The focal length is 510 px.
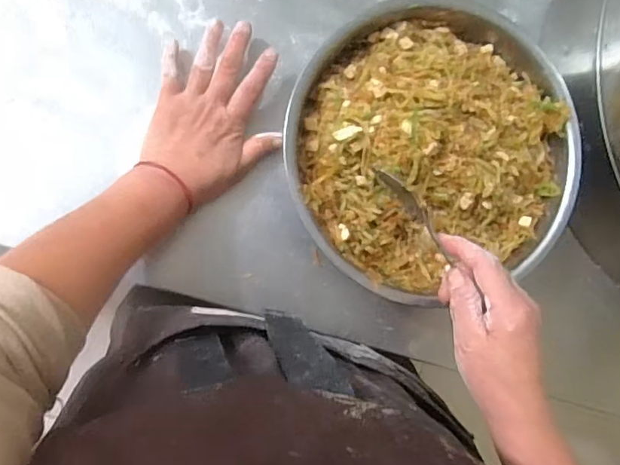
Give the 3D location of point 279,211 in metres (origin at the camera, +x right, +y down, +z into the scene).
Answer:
(-0.030, -0.020, 0.491)

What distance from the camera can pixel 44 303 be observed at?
0.989 feet

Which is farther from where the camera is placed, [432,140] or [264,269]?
[264,269]

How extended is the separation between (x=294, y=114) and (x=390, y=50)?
104 mm

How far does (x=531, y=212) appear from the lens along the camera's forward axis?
473 millimetres

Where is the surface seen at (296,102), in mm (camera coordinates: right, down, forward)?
(-11, -106, 423)

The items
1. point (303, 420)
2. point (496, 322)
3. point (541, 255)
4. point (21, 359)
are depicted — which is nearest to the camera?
point (303, 420)

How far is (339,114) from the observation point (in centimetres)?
42.7

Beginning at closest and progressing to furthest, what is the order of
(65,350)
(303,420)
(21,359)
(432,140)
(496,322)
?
(303,420) → (21,359) → (65,350) → (496,322) → (432,140)

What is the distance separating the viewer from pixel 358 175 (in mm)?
432

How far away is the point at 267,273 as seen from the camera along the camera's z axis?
490mm

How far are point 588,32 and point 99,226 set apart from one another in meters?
0.451

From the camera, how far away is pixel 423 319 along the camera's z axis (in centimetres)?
52.3

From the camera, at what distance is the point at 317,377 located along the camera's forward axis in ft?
0.986

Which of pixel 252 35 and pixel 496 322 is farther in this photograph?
pixel 252 35

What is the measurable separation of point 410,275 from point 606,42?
0.855 feet

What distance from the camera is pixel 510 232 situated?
0.474m

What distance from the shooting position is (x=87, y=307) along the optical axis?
345mm

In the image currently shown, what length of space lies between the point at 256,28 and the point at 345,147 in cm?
16.8

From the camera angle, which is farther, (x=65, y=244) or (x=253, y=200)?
(x=253, y=200)

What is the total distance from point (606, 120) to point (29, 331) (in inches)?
18.65

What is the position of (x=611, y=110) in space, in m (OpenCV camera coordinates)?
(0.258, -0.105, 0.445)

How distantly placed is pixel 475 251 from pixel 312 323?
180 millimetres
